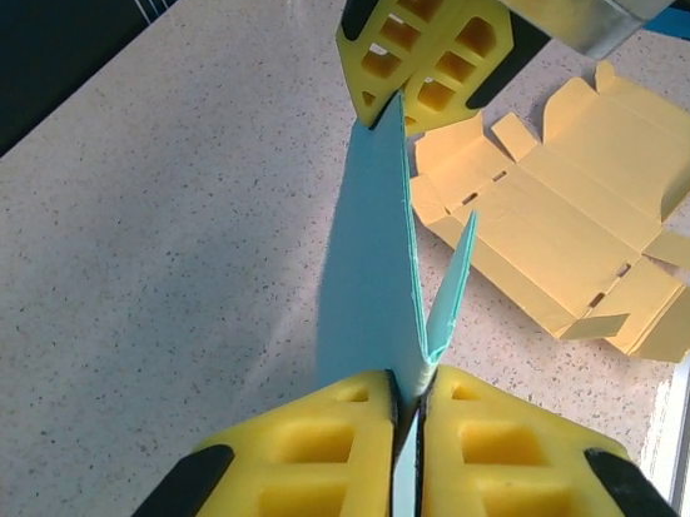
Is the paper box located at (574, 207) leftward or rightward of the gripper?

Right

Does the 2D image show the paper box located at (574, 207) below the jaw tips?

No

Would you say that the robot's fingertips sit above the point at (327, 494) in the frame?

Yes

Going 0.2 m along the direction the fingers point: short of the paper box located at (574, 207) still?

Yes

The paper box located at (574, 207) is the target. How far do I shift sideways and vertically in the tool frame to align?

Right by 0.158 m, then down by 0.131 m

